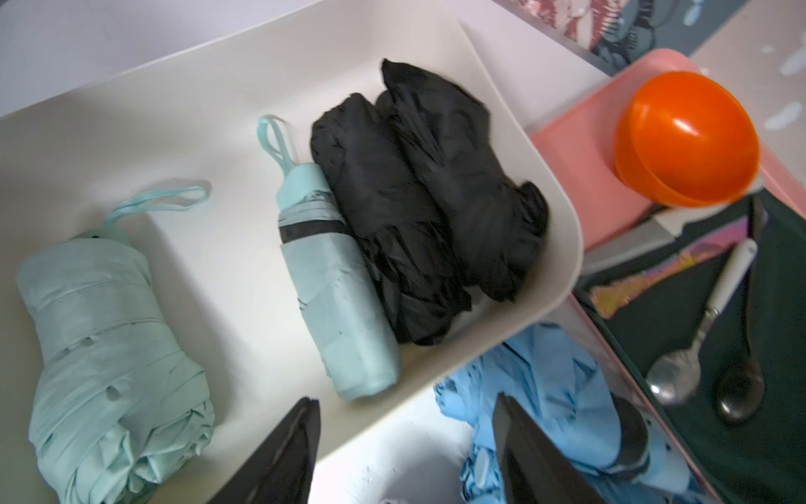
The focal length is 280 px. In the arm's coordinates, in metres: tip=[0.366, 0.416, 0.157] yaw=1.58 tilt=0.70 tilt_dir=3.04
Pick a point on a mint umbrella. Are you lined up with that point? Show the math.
Mint umbrella: at (100, 348)
Going straight down, the gripper lands at: (393, 369)
Offset right in the image ≈ -0.171 m
Offset up in the image ≈ 0.011 m
Image right, in the arm's axes = (cos(yaw), sin(yaw)) = (cos(1.58), sin(1.58)) = (-0.009, 1.000)
Image up, in the arm's axes = (-sin(yaw), cos(yaw)) = (-1.000, -0.009)
Move = offset right × image right + offset up × image up = -0.171 × (-0.009, 1.000) + 0.011 × (-1.000, -0.009) = (-0.009, -0.171) m
New position = tip + move = (0.366, 0.416) + (-0.009, -0.171) = (0.357, 0.245) m
Length of the move = √((-0.009)² + (-0.171)²) = 0.171 m
Lined up (within 0.02 m)? 0.171 ≥ 0.02, so no
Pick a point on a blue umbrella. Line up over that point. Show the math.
Blue umbrella: at (558, 393)
Going straight down, the gripper lands at: (393, 369)
Offset right in the image ≈ 0.106 m
Offset up in the image ≈ -0.014 m
Image right, in the arm's axes = (cos(yaw), sin(yaw)) = (cos(1.58), sin(1.58)) = (-0.009, 1.000)
Image up, in the arm's axes = (-sin(yaw), cos(yaw)) = (-1.000, -0.009)
Move = offset right × image right + offset up × image up = 0.106 × (-0.009, 1.000) + (-0.014) × (-1.000, -0.009) = (0.013, 0.106) m
New position = tip + move = (0.366, 0.416) + (0.013, 0.106) = (0.379, 0.522) m
Length of the move = √(0.013² + 0.106²) = 0.107 m
Lined up to begin with (within 0.02 m)? 0.107 ≥ 0.02, so no
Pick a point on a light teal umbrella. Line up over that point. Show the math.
Light teal umbrella: at (336, 297)
Going straight down, the gripper lands at: (393, 369)
Offset right in the image ≈ -0.038 m
Offset up in the image ≈ 0.040 m
Image right, in the arm's axes = (cos(yaw), sin(yaw)) = (cos(1.58), sin(1.58)) = (-0.009, 1.000)
Image up, in the arm's axes = (-sin(yaw), cos(yaw)) = (-1.000, -0.009)
Move = offset right × image right + offset up × image up = -0.038 × (-0.009, 1.000) + 0.040 × (-1.000, -0.009) = (-0.040, -0.038) m
New position = tip + move = (0.366, 0.416) + (-0.040, -0.038) = (0.326, 0.378) m
Length of the move = √((-0.040)² + (-0.038)²) = 0.055 m
Lined up to begin with (within 0.02 m)? 0.055 ≥ 0.02, so no
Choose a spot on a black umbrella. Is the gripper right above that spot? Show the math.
Black umbrella: at (414, 210)
Going straight down, the gripper lands at: (393, 369)
Offset right in the image ≈ 0.012 m
Offset up in the image ≈ 0.096 m
Image right, in the arm's axes = (cos(yaw), sin(yaw)) = (cos(1.58), sin(1.58)) = (-0.009, 1.000)
Image up, in the arm's axes = (-sin(yaw), cos(yaw)) = (-1.000, -0.009)
Move = offset right × image right + offset up × image up = 0.012 × (-0.009, 1.000) + 0.096 × (-1.000, -0.009) = (-0.096, 0.011) m
New position = tip + move = (0.366, 0.416) + (-0.096, 0.011) = (0.270, 0.427) m
Length of the move = √((-0.096)² + 0.011²) = 0.097 m
Lined up (within 0.02 m)? 0.097 ≥ 0.02, so no
